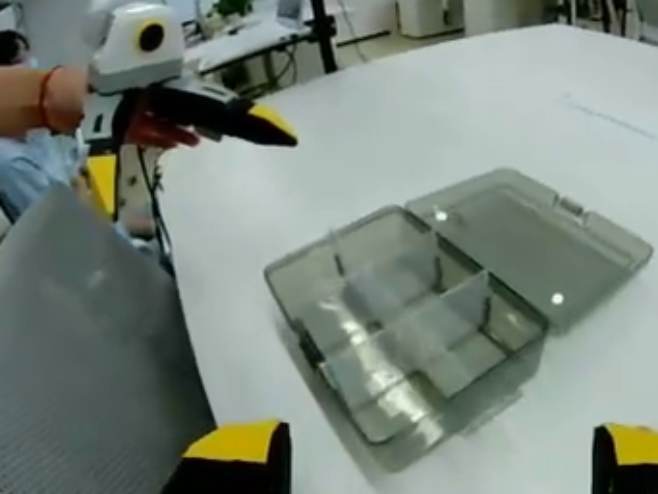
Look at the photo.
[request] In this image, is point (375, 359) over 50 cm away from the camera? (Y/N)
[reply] N
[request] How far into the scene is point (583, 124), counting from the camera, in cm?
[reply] 44.0 cm
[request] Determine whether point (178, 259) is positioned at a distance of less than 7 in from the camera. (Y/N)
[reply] N
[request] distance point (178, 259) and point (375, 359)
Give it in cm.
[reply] 27.2 cm
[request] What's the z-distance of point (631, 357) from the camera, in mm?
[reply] 195 mm
